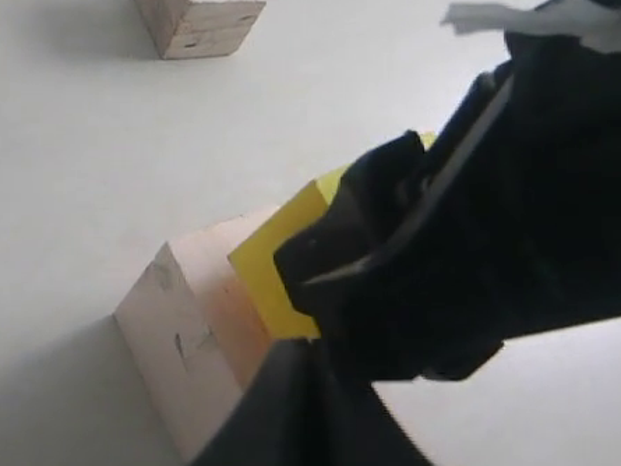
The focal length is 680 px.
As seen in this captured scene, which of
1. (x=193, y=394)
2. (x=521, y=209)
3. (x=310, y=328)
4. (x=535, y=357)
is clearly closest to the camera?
(x=521, y=209)

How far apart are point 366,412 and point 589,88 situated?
0.071 meters

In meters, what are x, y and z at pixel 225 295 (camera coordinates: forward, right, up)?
(0.255, -0.032, -0.023)

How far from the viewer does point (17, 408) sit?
28.0cm

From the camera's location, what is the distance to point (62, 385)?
292 mm

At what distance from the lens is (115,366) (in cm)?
30.5

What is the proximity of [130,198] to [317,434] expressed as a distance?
268mm

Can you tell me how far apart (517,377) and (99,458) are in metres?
0.245

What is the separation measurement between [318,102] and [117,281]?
0.183 m

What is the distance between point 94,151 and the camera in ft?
1.135

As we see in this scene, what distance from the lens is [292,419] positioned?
9.0cm

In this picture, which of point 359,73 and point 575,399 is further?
point 359,73

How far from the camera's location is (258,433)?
85mm

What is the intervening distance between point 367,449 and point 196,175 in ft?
0.984

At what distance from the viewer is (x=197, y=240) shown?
25.9 cm

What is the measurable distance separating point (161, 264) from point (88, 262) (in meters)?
0.073

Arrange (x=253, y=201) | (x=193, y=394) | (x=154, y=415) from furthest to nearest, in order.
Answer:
(x=253, y=201) → (x=154, y=415) → (x=193, y=394)

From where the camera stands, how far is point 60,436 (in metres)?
0.283

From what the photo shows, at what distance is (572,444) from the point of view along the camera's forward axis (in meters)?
0.413

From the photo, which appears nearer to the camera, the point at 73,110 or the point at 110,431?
the point at 110,431

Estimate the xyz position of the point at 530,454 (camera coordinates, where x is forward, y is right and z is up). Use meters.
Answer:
(0.395, 0.124, -0.124)

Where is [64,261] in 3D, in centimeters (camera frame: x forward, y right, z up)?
(31.4, -11.2, -1.3)

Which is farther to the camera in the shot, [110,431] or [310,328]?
[110,431]
